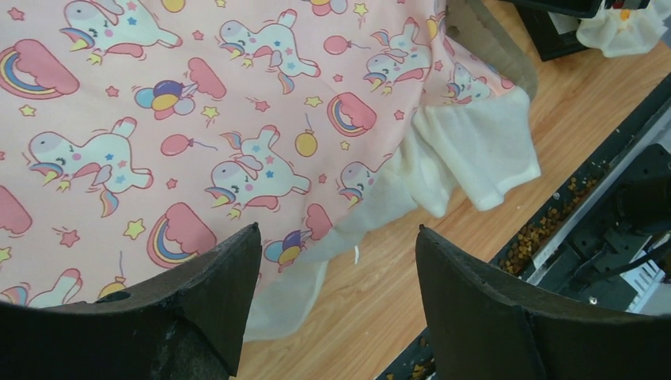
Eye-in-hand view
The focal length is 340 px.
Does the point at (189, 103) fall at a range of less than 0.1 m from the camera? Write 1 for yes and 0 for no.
0
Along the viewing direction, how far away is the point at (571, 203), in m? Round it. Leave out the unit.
0.43
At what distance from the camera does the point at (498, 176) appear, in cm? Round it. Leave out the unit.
28
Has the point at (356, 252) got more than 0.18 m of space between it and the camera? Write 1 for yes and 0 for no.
1
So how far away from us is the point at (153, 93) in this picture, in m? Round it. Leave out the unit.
0.20
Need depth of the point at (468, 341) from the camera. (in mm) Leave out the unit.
90
